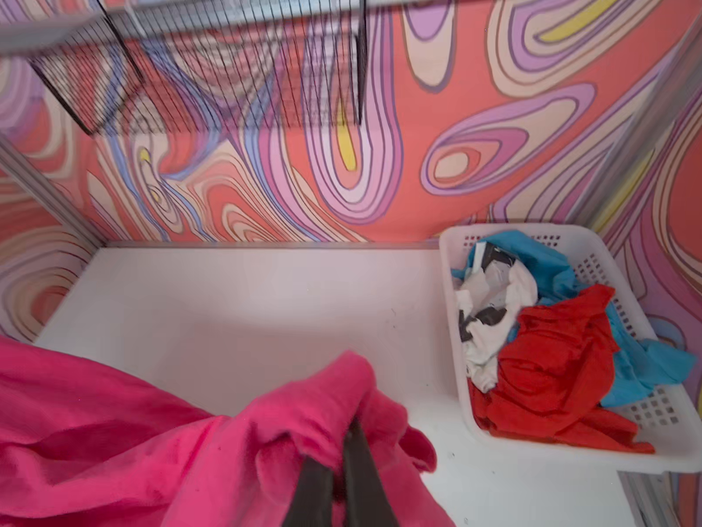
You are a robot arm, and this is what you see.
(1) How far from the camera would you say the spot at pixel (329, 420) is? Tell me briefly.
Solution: 7.8cm.
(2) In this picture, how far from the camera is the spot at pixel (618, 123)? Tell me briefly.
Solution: The camera is 49.4cm from the spot at pixel (618, 123).
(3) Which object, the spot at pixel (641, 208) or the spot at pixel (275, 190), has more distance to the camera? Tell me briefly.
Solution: the spot at pixel (275, 190)
